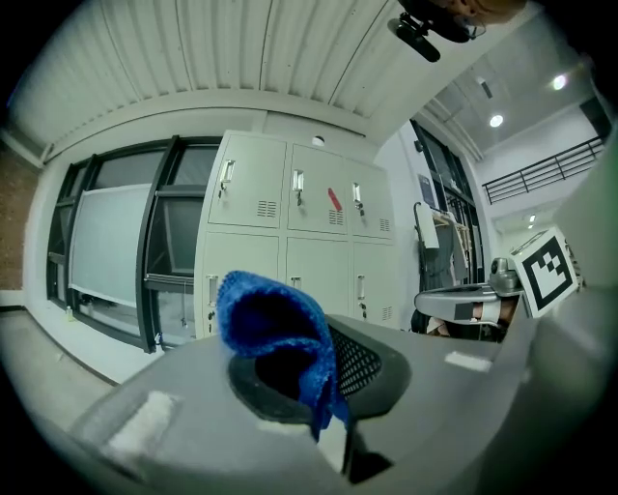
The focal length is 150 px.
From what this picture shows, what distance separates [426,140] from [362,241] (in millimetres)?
4123

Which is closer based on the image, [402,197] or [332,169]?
[332,169]

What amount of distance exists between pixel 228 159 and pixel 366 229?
2.201ft

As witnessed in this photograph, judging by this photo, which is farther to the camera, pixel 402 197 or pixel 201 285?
pixel 402 197

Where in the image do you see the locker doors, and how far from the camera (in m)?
(291, 208), 0.549 m

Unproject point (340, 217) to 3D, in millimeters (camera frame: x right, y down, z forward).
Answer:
(129, -121, 616)

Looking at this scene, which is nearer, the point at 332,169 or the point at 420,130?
the point at 332,169

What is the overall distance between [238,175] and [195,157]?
1.45 m

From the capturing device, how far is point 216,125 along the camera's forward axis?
105.9cm

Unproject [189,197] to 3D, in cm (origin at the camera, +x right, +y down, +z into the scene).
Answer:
(-113.4, -44.5, 110.3)

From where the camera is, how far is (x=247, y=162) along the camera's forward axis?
1.686 ft

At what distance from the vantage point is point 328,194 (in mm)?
613

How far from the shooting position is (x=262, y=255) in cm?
49.0

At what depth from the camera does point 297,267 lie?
0.53 metres

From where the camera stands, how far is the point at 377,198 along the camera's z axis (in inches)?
27.91

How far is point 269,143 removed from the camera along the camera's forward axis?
21.91 inches

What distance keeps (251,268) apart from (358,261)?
43.5 cm

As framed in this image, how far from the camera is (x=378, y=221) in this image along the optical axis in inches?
27.02

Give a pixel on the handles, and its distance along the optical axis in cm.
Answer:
[297,185], 57.1 cm
